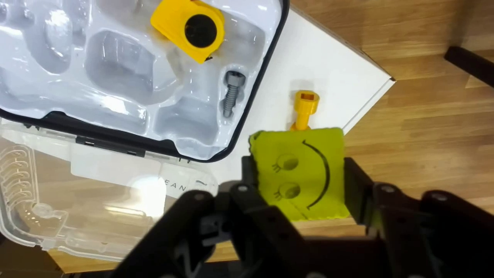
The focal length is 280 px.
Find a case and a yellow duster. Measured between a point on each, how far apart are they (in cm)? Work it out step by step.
Case: at (119, 67), depth: about 31.0 cm
Yellow duster: at (300, 173), depth: about 15.4 cm
Gap in the image plane: about 19.4 cm
Depth gap = 31.0 - 15.4 = 15.6 cm
Total distance = sqrt(gap in the image plane^2 + depth gap^2) = sqrt(19.4^2 + 15.6^2) = 24.9 cm
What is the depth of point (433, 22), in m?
0.43
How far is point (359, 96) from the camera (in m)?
0.37
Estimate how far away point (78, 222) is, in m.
0.53
